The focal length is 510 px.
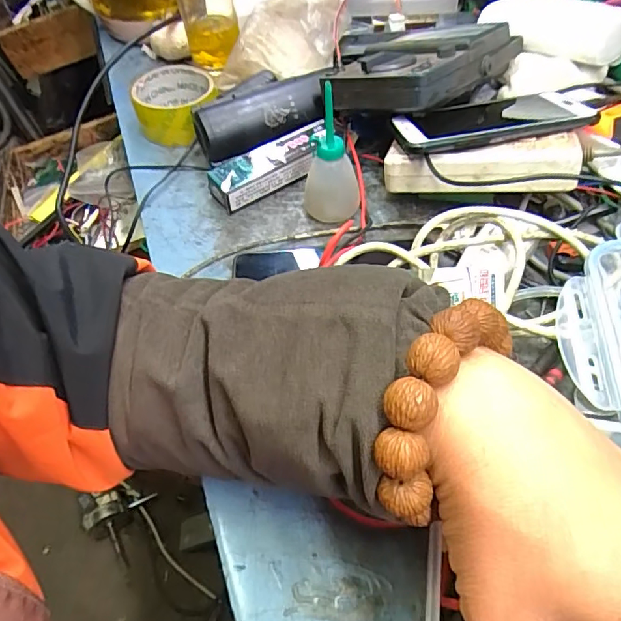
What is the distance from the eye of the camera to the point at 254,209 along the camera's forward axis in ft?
1.54

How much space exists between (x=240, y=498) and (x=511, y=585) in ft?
0.59

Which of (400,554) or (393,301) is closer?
(393,301)

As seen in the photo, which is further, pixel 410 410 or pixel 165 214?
pixel 165 214

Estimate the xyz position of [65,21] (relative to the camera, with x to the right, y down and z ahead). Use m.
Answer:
(-0.489, -0.577, 1.017)

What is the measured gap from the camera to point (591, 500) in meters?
0.16

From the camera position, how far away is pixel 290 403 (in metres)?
0.20

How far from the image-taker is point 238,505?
0.30 m

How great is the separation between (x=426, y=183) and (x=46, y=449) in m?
0.33

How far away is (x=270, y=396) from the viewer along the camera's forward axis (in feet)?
0.68

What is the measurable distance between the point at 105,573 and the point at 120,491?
0.508 ft

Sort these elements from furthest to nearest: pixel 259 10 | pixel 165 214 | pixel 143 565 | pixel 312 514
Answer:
pixel 143 565
pixel 259 10
pixel 165 214
pixel 312 514

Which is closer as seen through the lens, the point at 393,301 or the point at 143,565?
the point at 393,301

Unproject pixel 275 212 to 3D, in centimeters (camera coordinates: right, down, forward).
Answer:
(-3.1, -9.0, 46.4)

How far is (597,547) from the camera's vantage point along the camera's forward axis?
0.16 meters

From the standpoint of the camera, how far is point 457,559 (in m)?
0.18

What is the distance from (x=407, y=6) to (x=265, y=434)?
612mm

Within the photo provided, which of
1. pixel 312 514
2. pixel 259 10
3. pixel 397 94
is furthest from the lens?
pixel 259 10

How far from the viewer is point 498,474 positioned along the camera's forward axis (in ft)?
0.54

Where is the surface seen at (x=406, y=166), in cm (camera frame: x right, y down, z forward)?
(7.8, -11.8, 41.3)

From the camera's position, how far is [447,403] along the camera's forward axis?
179 millimetres

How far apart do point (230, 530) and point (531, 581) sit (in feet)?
0.60

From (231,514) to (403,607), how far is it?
0.11 m
